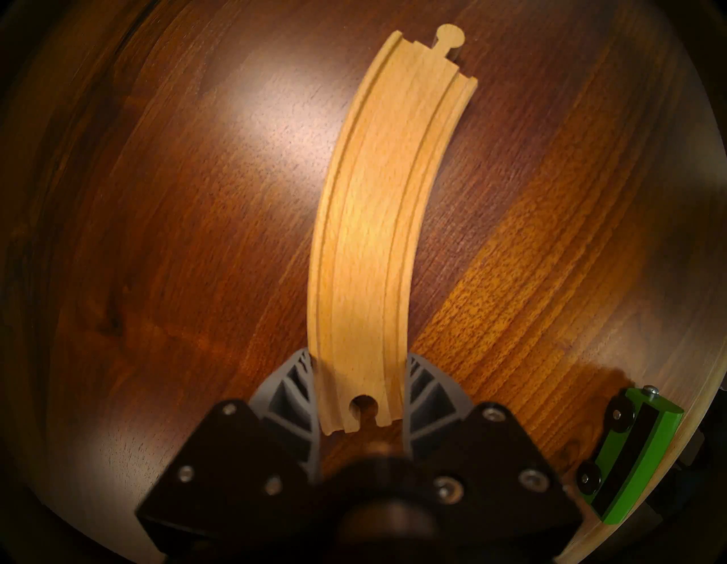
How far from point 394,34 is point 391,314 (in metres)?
0.111

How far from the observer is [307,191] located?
11.3 centimetres

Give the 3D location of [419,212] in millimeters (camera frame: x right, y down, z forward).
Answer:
(22, -27, 105)

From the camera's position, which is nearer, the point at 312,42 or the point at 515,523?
the point at 515,523

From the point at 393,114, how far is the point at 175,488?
130mm

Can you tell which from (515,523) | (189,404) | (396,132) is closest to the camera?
(515,523)

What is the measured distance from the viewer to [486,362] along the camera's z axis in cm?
12.3

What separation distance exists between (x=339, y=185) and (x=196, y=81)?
0.284ft

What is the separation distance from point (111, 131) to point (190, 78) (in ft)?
0.163

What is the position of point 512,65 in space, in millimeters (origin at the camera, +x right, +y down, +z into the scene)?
(67, -98, 106)

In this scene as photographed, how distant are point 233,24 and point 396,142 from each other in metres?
0.099

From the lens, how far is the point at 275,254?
11.7cm

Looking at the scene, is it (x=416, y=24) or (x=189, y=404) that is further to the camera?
(x=189, y=404)

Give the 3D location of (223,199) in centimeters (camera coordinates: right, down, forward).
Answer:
(-6.0, -3.6, 11.4)

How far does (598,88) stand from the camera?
0.106 m

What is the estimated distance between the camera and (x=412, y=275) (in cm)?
11.8

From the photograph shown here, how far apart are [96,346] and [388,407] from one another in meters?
0.156

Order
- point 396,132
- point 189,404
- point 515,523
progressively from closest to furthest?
point 515,523
point 396,132
point 189,404

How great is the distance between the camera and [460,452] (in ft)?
0.204

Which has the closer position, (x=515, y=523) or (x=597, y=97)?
(x=515, y=523)

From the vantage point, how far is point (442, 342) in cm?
12.2

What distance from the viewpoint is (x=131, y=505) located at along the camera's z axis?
0.139 metres

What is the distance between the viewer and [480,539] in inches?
1.60
